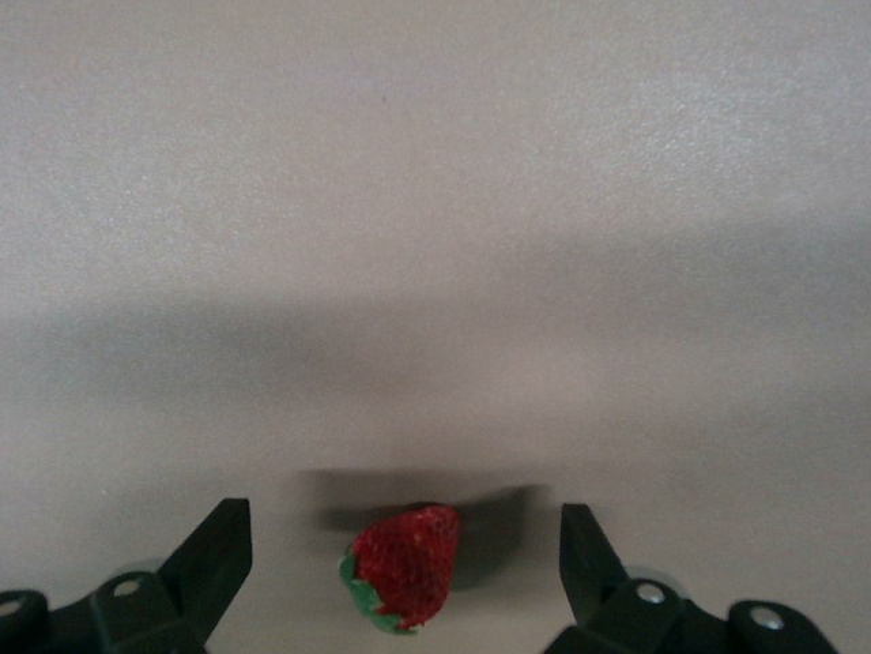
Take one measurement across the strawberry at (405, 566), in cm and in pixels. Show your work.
Actual size ≈ 3.0 cm
Opposite edges: (344, 556), (450, 574)
Size in pixels = √((450 − 344)² + (574 − 556)²) = 108 px
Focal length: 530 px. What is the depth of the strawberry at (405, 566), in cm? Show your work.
Distance from the camera = focal length × actual size ÷ size in pixels = 530 × 3.0 ÷ 108 = 14.7 cm
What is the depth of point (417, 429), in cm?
15.8
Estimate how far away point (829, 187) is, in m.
0.141
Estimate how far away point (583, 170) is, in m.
0.144
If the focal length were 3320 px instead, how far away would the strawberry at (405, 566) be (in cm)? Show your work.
Distance from the camera = focal length × actual size ÷ size in pixels = 3320 × 3.0 ÷ 108 = 92.2 cm
